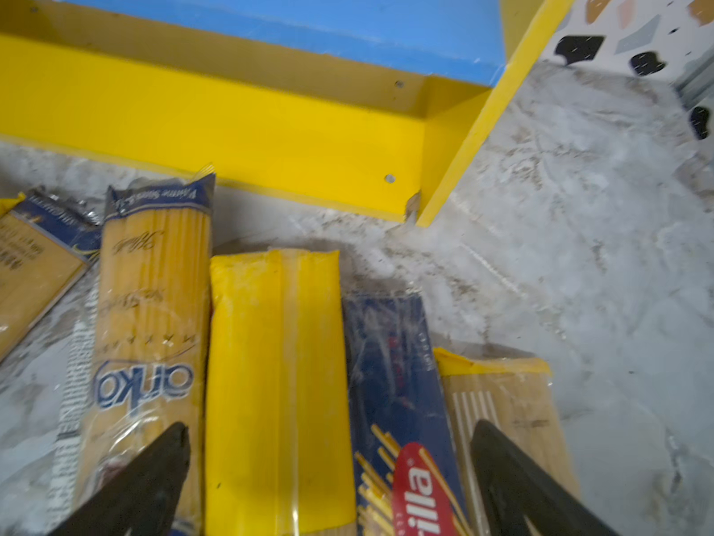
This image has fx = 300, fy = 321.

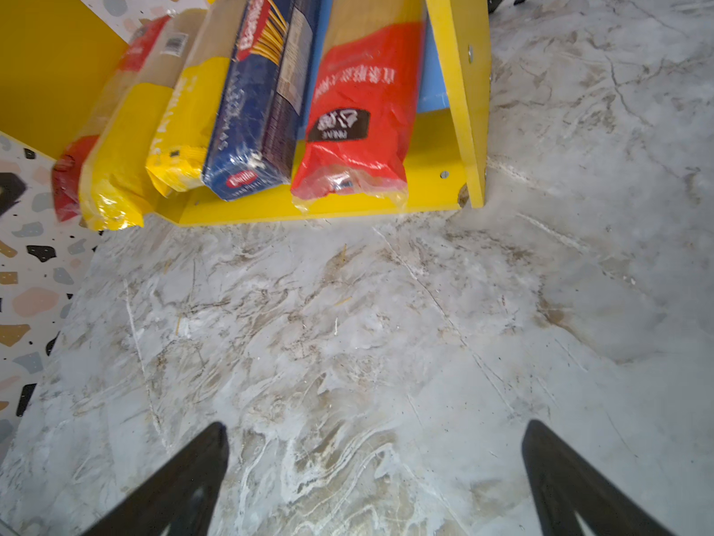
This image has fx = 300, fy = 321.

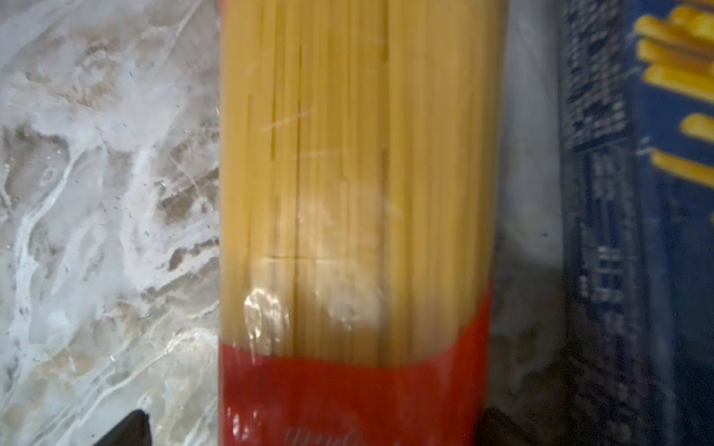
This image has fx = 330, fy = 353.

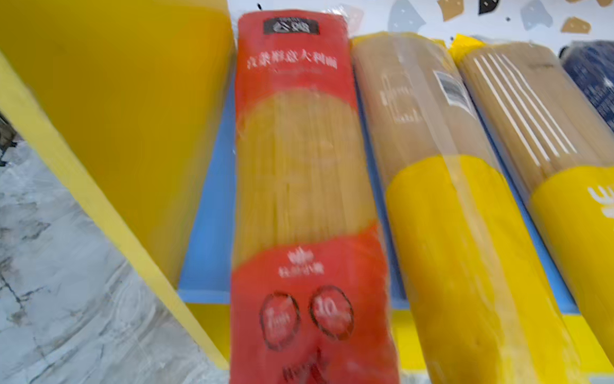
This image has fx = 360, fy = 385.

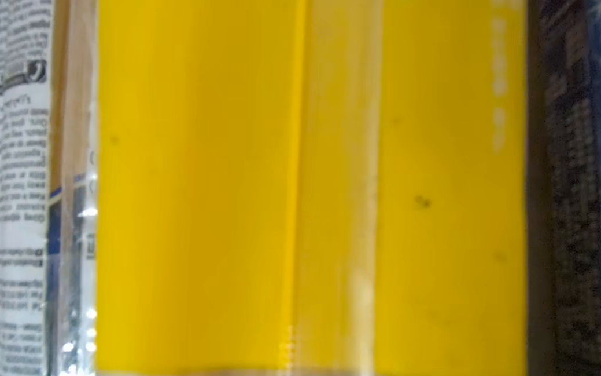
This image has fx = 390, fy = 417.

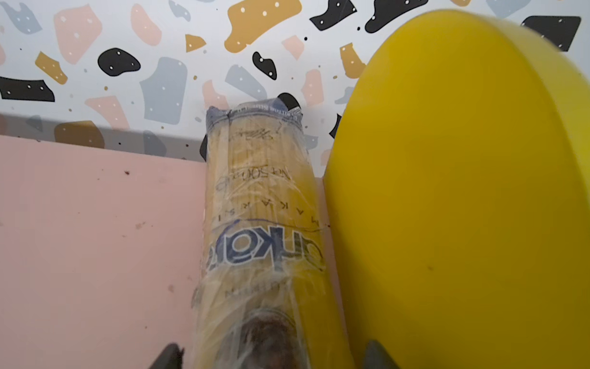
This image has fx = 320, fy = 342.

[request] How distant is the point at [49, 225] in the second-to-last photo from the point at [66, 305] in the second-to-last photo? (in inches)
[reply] Looks like 0.9 inches.
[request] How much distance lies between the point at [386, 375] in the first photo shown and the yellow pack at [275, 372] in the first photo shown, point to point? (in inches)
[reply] About 2.7 inches apart.
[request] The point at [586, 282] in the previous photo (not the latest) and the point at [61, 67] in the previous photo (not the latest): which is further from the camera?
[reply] The point at [61, 67] in the previous photo (not the latest) sits farther back.
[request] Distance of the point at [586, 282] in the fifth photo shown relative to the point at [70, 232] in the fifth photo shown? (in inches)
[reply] Roughly 5.4 inches.
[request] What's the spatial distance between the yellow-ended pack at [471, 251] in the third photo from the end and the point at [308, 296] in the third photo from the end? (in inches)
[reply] Just about 3.0 inches.
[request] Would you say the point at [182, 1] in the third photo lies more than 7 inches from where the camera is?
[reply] No
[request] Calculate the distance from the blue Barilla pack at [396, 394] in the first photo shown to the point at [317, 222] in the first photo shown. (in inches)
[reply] Estimated: 6.0 inches.
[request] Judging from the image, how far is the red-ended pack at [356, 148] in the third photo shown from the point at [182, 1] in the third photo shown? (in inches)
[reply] My estimate is 3.8 inches.
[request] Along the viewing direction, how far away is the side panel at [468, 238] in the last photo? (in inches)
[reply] About 3.3 inches.
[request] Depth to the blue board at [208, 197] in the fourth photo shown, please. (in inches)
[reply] Approximately 9.2 inches.
